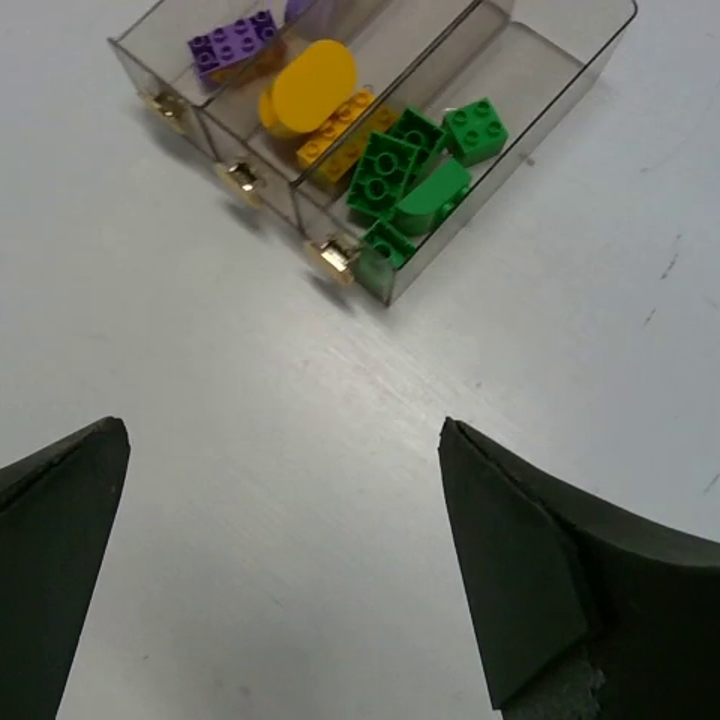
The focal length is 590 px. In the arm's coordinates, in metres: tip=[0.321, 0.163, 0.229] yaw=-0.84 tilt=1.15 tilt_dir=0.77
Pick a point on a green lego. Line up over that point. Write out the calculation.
Green lego: at (479, 134)
Spot straight below the gripper: (328, 488)
Gap right in the picture ≈ 0.099 m
Gap up in the picture ≈ 0.218 m
Picture right, in the arm's axes = (cos(yaw), sin(yaw)) = (cos(-0.84), sin(-0.84)) = (0.667, -0.745)
Picture up, in the arm's axes = (-sin(yaw), cos(yaw)) = (0.745, 0.667)
Move = gap right × picture right + gap up × picture up = 0.099 × (0.667, -0.745) + 0.218 × (0.745, 0.667) = (0.228, 0.072) m
Goal = tip + move = (0.321, 0.163) + (0.228, 0.072) = (0.549, 0.235) m
Length of the move = √(0.228² + 0.072²) = 0.239 m
Lined up before moving (within 0.02 m)? 0.239 ≥ 0.02, so no
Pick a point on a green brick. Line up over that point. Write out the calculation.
Green brick: at (383, 173)
Spot straight below the gripper: (328, 488)
Gap right in the picture ≈ 0.037 m
Gap up in the picture ≈ 0.190 m
Picture right, in the arm's axes = (cos(yaw), sin(yaw)) = (cos(-0.84), sin(-0.84)) = (0.667, -0.745)
Picture up, in the arm's axes = (-sin(yaw), cos(yaw)) = (0.745, 0.667)
Move = gap right × picture right + gap up × picture up = 0.037 × (0.667, -0.745) + 0.190 × (0.745, 0.667) = (0.166, 0.099) m
Goal = tip + move = (0.321, 0.163) + (0.166, 0.099) = (0.487, 0.262) m
Length of the move = √(0.166² + 0.099²) = 0.193 m
Lined up before moving (within 0.02 m)? 0.193 ≥ 0.02, so no
